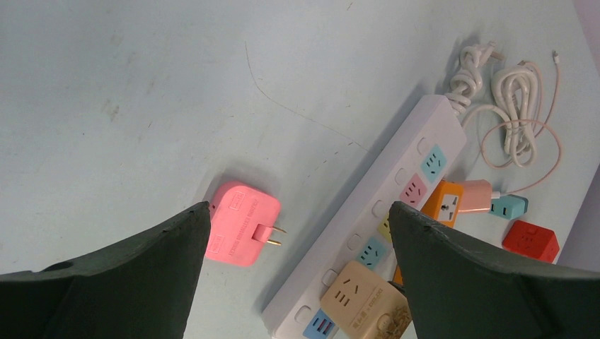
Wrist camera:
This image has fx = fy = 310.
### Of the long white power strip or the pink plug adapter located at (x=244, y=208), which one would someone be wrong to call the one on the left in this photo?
the long white power strip

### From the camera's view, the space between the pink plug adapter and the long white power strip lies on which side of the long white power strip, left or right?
left

